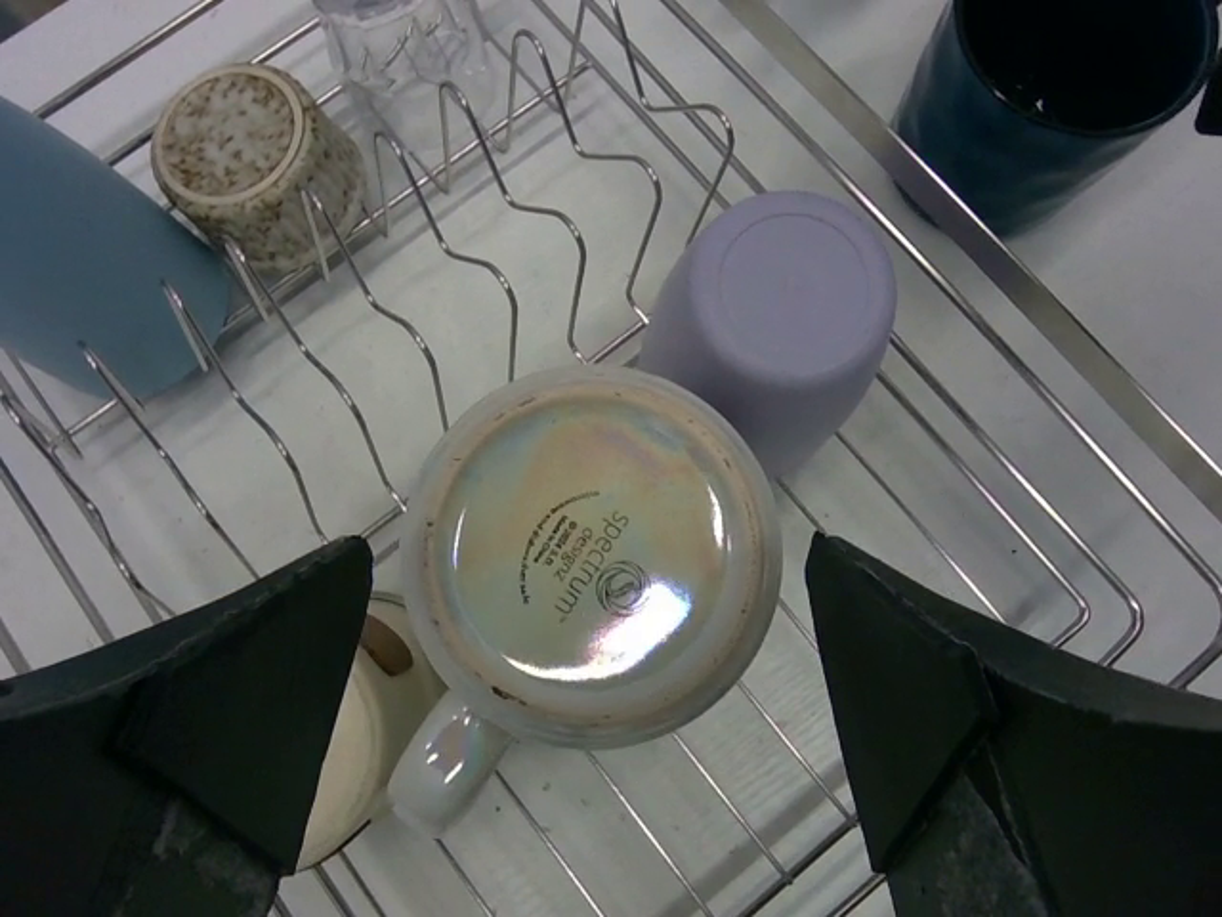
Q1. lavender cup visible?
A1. Yes

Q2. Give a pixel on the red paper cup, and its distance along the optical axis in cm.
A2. Not in frame

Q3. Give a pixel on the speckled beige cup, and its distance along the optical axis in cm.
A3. <249, 153>, 27 cm

